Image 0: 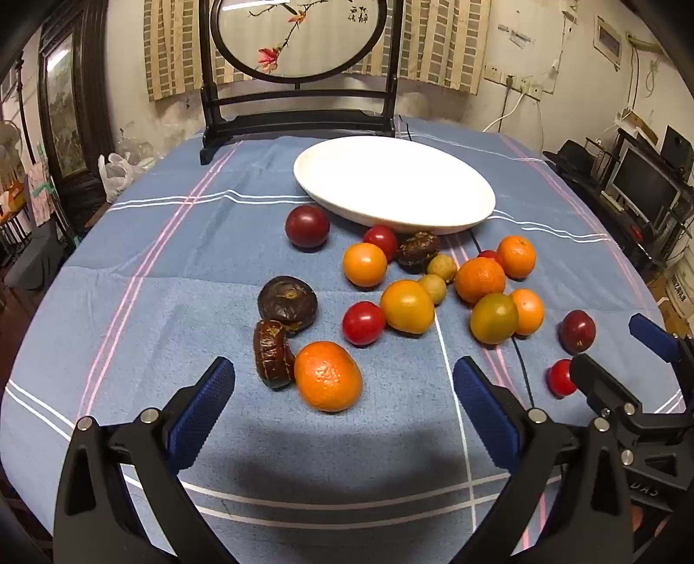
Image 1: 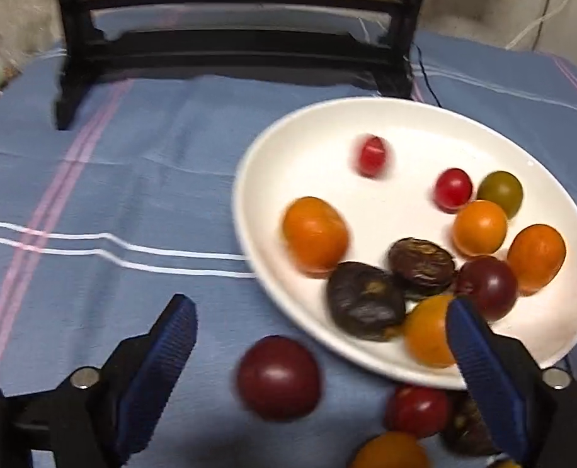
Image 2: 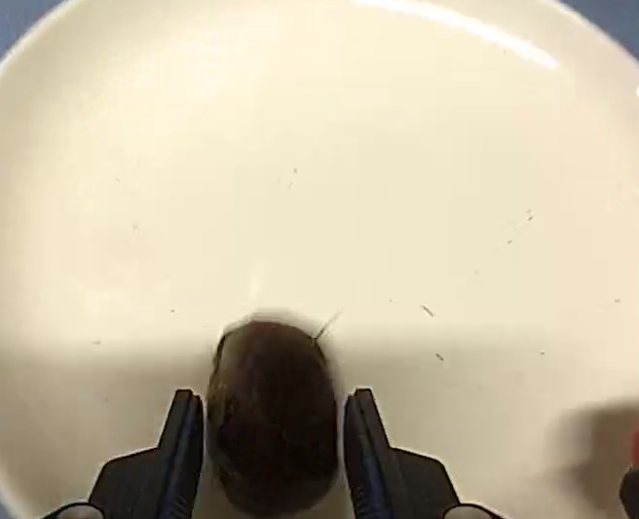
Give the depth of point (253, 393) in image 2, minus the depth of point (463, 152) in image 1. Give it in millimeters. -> -203 mm.
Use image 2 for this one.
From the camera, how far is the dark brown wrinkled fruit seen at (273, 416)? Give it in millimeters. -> 108 mm.
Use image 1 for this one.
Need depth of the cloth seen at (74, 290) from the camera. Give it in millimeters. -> 211 mm.
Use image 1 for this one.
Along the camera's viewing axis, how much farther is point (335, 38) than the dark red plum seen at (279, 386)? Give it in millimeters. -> 194 mm.
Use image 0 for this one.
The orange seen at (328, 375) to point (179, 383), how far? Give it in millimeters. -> 114 mm.
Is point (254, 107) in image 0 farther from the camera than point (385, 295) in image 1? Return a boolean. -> True
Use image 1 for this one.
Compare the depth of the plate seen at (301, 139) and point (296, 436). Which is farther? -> The plate seen at (301, 139).
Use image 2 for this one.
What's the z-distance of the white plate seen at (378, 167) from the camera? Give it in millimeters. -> 198 mm.
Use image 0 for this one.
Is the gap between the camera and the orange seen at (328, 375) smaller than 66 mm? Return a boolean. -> False
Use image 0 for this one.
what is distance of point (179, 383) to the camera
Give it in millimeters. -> 156 mm.
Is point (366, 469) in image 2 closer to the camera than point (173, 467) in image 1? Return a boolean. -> True
